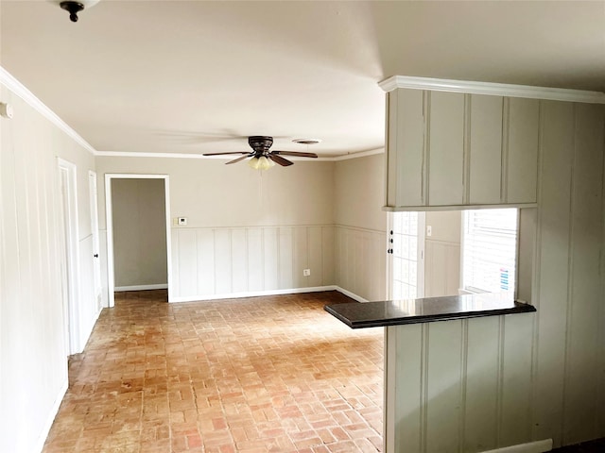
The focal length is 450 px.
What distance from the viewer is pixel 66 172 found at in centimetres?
463

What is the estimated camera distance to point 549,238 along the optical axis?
2869mm

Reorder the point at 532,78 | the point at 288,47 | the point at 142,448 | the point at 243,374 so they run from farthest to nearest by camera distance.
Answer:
1. the point at 243,374
2. the point at 142,448
3. the point at 532,78
4. the point at 288,47

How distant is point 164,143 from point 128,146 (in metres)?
0.70

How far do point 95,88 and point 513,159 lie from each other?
102 inches

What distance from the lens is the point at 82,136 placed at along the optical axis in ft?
16.4

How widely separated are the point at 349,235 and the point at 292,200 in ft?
3.79

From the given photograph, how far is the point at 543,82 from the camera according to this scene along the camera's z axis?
8.61 ft

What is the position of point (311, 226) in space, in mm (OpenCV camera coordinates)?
(157, 8, 7883)

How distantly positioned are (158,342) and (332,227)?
378 cm

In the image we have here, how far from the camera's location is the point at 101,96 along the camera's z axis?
299 centimetres

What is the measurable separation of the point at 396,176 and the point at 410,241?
3.25 meters

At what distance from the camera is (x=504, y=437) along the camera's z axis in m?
2.87

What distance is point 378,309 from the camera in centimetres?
272

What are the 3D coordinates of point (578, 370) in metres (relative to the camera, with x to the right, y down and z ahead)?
(1.84, 0.96, 3.01)

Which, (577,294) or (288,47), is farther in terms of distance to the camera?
(577,294)

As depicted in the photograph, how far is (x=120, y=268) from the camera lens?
26.7ft

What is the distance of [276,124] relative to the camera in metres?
4.18

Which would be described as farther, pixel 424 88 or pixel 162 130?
pixel 162 130

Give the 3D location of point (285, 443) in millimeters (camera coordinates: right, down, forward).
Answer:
(-120, 1491, 3100)

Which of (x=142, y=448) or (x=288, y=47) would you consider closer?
(x=288, y=47)

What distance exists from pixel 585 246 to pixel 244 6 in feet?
8.70

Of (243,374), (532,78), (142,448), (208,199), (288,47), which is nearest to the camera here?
(288,47)
